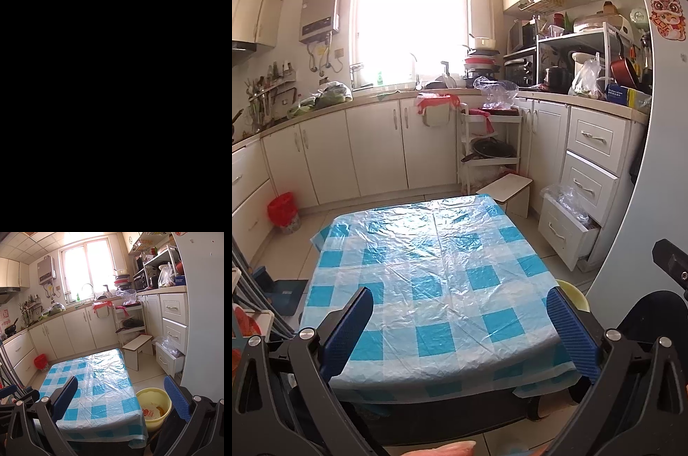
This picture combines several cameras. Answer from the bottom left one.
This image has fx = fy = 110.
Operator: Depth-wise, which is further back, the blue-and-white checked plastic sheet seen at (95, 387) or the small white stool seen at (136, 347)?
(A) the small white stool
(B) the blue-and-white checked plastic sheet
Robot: (A) the small white stool
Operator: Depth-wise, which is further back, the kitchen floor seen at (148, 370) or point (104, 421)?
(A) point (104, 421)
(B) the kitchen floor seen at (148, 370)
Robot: (B) the kitchen floor seen at (148, 370)
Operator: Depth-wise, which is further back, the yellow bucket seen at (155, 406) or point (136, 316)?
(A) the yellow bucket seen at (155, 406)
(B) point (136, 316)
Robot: (B) point (136, 316)
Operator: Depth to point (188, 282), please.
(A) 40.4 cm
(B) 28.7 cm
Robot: (B) 28.7 cm
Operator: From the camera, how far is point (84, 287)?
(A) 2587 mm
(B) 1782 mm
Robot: (B) 1782 mm
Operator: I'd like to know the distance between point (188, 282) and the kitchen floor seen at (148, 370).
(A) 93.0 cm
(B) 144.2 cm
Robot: (A) 93.0 cm
